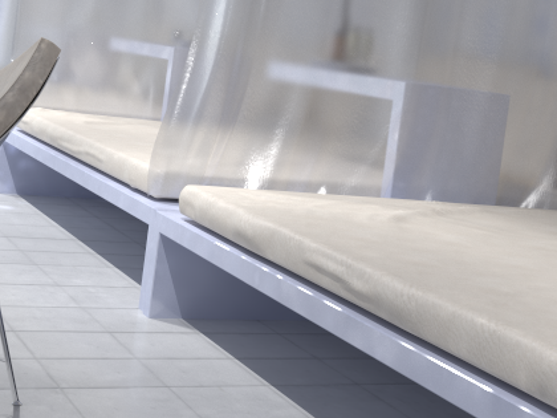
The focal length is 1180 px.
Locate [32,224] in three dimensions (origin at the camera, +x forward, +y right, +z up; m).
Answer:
(4.65, -0.96, -0.06)

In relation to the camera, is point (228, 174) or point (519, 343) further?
point (228, 174)

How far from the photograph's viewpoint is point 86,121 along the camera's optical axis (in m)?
4.83

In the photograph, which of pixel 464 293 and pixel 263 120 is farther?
pixel 263 120

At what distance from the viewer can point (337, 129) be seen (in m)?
3.63

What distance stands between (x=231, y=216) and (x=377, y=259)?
60cm

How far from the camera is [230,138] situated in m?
3.47

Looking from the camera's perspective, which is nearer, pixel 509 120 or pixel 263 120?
pixel 263 120

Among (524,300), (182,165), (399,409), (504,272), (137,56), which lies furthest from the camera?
(137,56)

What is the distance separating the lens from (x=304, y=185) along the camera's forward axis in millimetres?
3605

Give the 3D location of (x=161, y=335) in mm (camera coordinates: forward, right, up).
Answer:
(3210, -313, -334)

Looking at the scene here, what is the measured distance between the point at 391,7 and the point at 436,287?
1.61m

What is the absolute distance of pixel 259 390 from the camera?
2.81 meters

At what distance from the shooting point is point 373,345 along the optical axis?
88.4 inches

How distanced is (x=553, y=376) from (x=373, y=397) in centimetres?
113

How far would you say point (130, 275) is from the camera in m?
3.93

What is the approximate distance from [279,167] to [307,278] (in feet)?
3.24

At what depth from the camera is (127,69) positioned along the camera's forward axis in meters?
5.58

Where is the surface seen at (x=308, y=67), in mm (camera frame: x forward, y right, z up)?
(3493, 89, 424)

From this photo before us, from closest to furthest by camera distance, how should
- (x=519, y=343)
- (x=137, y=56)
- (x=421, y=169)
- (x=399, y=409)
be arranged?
(x=519, y=343) → (x=399, y=409) → (x=421, y=169) → (x=137, y=56)

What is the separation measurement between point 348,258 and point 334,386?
2.02 ft

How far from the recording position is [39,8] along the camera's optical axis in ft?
17.6

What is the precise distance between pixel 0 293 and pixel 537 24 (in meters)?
1.89
